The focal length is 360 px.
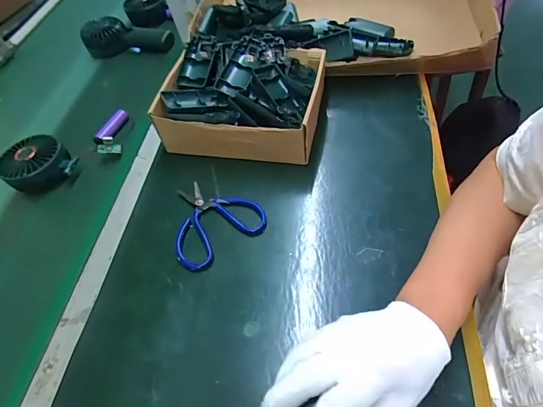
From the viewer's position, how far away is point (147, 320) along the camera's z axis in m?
0.40

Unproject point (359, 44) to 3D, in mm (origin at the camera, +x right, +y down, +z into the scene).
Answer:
(147, -263, 594)

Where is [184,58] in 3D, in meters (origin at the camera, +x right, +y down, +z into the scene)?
(-0.126, -0.212, 0.552)

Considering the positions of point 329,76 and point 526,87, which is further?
point 526,87

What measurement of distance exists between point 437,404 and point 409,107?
1.333 ft

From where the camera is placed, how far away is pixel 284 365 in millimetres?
286

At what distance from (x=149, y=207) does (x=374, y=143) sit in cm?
31.9

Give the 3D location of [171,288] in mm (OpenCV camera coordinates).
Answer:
(-110, 95, 415)

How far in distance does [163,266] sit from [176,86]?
0.26 meters

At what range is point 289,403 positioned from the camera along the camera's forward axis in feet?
0.89

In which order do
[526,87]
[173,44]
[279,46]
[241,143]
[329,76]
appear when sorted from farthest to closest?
1. [526,87]
2. [173,44]
3. [329,76]
4. [279,46]
5. [241,143]

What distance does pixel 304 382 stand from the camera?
0.27 metres

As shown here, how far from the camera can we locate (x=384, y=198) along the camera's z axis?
448mm

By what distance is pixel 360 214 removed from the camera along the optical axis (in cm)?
43.9

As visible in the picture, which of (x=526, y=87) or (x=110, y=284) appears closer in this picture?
(x=110, y=284)

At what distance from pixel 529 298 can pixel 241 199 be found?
326mm

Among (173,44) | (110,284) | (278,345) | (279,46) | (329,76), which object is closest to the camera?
(278,345)

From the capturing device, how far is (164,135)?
0.51 meters

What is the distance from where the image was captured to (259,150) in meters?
0.49

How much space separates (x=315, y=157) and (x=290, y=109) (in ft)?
0.24

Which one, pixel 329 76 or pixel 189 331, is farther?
pixel 329 76

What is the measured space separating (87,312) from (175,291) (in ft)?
0.33

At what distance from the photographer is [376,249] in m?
0.41
